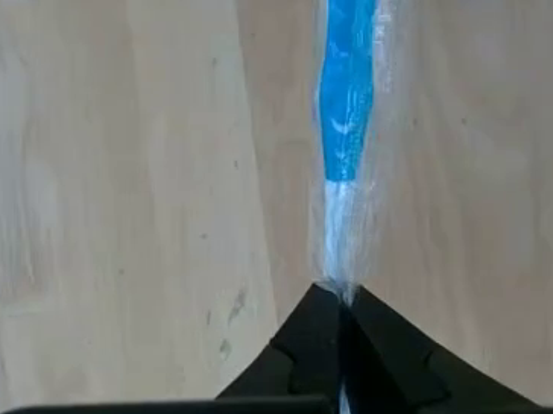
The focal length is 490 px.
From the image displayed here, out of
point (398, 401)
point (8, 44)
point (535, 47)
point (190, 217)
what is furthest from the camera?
point (8, 44)

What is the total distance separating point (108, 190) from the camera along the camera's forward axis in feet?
0.68

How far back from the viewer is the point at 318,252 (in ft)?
0.59

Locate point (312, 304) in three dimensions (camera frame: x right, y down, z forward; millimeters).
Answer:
(7, 19, 94)

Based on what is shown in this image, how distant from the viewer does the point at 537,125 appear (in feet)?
0.50

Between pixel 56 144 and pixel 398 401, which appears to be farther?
pixel 56 144

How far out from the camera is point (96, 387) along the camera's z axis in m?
0.22

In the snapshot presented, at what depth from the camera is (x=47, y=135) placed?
0.22 m

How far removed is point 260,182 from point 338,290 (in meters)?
0.09

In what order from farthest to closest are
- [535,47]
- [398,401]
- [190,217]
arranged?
[190,217] > [535,47] > [398,401]

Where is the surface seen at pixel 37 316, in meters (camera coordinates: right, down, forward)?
(-0.109, 0.050, 0.225)

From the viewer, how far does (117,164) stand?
20.6 cm

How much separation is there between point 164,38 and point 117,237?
0.273 ft

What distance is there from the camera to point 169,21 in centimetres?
19.4

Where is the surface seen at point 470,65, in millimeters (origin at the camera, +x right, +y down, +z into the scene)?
(63, -46, 158)

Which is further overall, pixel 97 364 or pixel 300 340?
pixel 97 364

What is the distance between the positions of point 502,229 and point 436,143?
35 millimetres

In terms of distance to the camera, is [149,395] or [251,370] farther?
[149,395]

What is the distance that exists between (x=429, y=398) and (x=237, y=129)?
142 millimetres

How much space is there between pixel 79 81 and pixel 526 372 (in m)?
0.20

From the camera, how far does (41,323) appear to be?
0.737 feet

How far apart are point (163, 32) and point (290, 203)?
0.09 meters

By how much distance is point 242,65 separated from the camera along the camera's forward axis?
0.18 meters
